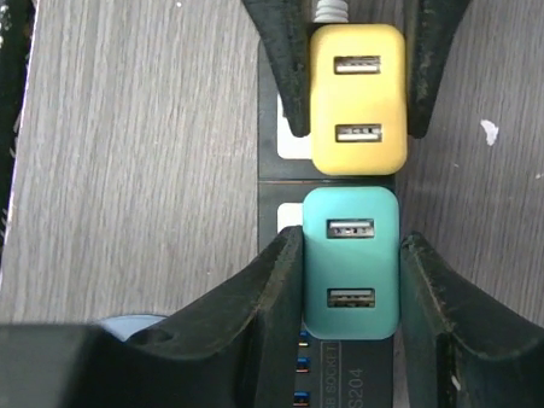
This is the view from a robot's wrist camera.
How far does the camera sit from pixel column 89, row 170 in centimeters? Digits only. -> 22.8
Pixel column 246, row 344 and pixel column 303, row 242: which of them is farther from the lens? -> pixel column 303, row 242
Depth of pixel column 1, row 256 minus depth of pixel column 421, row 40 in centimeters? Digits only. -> 12.3
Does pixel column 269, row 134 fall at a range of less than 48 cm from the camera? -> Yep.
